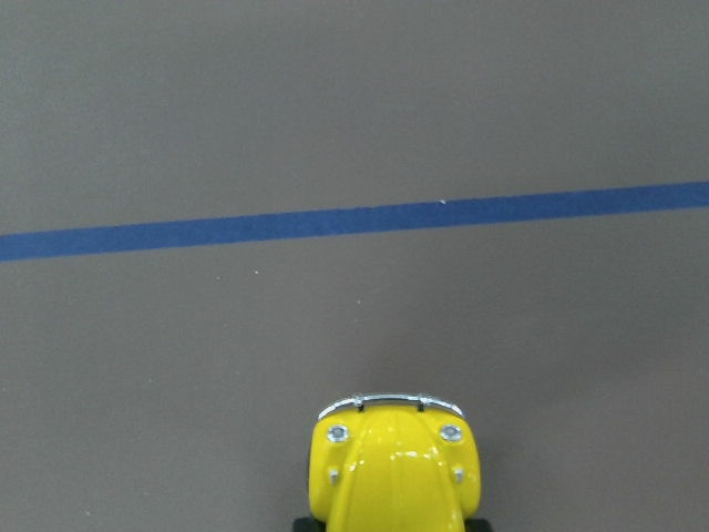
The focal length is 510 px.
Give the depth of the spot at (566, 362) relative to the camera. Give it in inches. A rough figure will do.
8
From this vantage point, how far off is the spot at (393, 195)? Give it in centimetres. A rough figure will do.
20
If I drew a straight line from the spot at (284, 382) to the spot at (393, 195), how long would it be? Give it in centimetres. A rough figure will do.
8
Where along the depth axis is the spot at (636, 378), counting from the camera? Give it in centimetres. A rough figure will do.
20
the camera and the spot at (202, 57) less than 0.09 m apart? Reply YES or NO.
NO
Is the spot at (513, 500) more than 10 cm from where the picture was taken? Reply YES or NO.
YES
